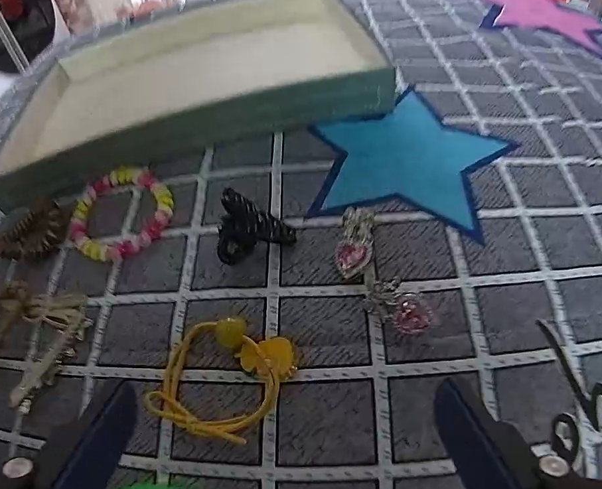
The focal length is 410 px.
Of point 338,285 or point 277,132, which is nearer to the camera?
point 338,285

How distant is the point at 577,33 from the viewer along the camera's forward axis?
0.325m

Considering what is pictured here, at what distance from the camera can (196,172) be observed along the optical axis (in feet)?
0.775

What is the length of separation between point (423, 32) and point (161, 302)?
312 mm

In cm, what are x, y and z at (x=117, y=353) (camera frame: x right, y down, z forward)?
(-8.5, 5.0, 17.1)

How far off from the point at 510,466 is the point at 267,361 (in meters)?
0.105

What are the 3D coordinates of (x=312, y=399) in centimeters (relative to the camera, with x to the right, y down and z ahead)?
(0.5, 6.0, 15.0)

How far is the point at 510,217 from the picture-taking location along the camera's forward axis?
190 millimetres

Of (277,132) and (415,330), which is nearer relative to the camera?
(415,330)

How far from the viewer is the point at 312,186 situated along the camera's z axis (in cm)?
21.8

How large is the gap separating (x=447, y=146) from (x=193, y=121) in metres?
0.150

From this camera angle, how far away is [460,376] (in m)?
0.146

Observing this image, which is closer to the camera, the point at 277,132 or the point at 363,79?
the point at 363,79

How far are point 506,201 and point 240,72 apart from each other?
0.218 m

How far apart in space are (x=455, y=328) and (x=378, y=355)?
35 millimetres

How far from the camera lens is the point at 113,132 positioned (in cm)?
21.9

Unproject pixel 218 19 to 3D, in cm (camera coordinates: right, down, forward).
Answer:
(-7.9, -22.4, 35.5)

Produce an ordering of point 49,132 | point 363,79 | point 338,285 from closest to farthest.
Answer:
point 338,285, point 363,79, point 49,132

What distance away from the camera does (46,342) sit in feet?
0.583

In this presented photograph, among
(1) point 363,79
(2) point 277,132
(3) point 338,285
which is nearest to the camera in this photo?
(3) point 338,285

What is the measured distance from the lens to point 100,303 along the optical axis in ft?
0.619

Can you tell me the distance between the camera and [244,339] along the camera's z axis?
0.160 m

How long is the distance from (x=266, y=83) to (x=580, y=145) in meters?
0.224
